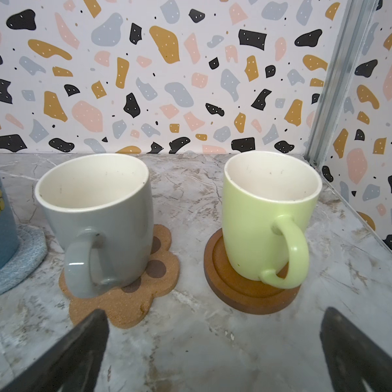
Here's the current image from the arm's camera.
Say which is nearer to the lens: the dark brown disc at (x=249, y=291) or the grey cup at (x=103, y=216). The grey cup
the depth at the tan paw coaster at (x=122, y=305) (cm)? 20.1 cm
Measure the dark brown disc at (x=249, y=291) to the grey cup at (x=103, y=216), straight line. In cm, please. 14.9 cm
